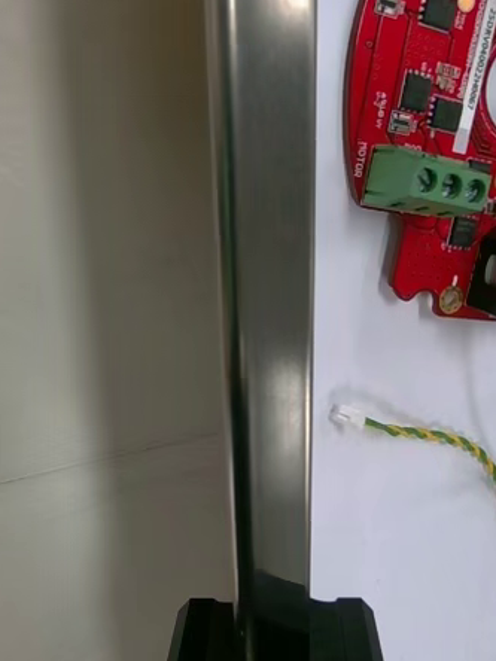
Given the round red circuit board near (492, 78) and point (399, 582), the farther one from the lens is point (399, 582).
Given point (177, 576) and point (385, 447), the farther one from the lens is point (385, 447).
Given point (352, 322) and point (63, 70), the farther one from the lens is point (352, 322).
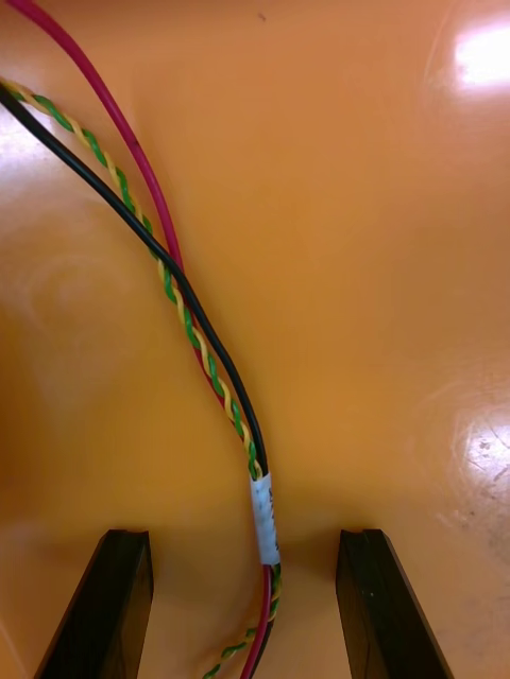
Given point (352, 171) and point (447, 550), the farther one from the lens is point (447, 550).
